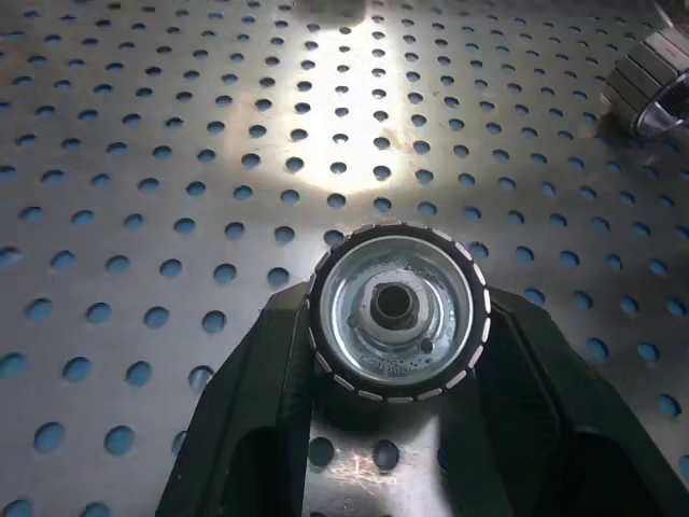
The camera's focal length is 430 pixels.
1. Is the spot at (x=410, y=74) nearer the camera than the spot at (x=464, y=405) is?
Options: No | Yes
No
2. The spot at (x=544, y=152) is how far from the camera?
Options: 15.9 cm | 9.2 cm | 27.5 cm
15.9 cm
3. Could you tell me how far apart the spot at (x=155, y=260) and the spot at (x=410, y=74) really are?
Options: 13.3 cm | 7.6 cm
13.3 cm
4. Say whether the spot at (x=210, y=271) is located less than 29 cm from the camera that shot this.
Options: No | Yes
Yes
